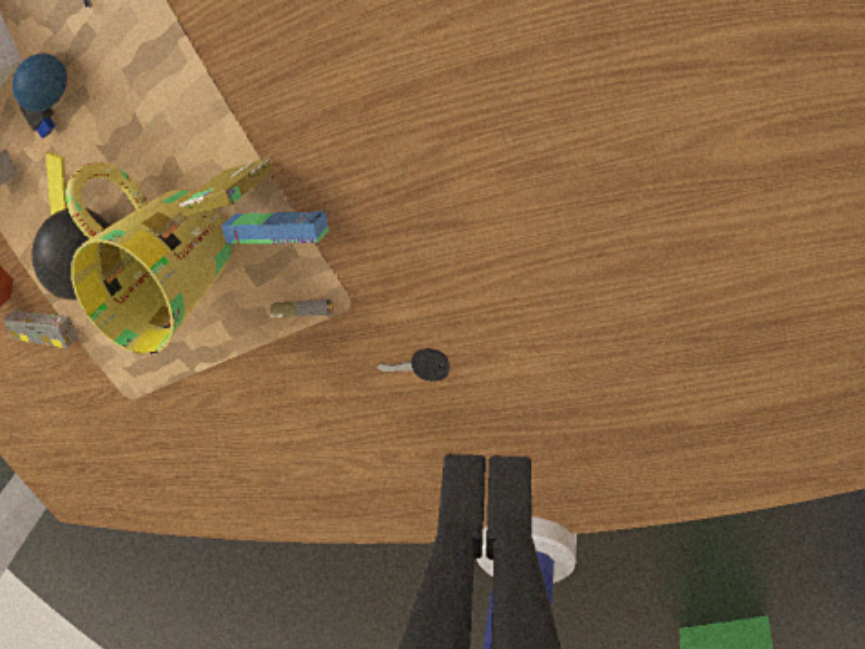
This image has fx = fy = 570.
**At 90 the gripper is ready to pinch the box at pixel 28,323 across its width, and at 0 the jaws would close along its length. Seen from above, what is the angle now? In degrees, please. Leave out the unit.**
1

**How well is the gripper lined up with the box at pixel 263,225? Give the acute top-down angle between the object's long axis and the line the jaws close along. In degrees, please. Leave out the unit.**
3

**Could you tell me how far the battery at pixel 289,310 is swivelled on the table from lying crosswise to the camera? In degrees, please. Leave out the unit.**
11

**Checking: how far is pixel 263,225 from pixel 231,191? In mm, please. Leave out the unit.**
45

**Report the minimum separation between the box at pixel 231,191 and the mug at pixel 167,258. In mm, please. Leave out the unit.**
19

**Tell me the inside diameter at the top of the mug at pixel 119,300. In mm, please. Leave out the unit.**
76

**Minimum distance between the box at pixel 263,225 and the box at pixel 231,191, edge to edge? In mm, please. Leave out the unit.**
21

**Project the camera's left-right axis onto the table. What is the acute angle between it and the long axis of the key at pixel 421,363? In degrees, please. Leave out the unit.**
12

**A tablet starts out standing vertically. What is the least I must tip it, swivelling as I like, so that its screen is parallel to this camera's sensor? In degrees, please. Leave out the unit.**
52

